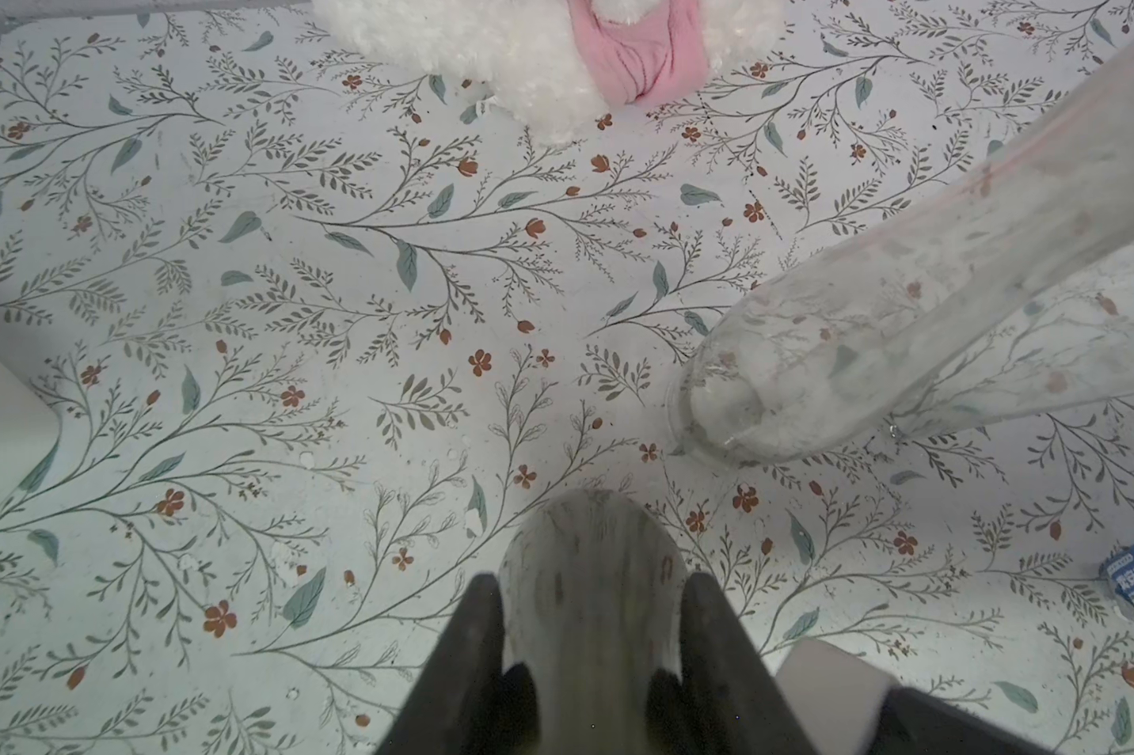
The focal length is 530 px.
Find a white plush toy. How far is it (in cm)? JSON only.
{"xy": [613, 26], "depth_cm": 33.1}
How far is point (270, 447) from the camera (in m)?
0.343
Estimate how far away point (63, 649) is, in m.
0.304
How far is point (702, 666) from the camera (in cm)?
7.4
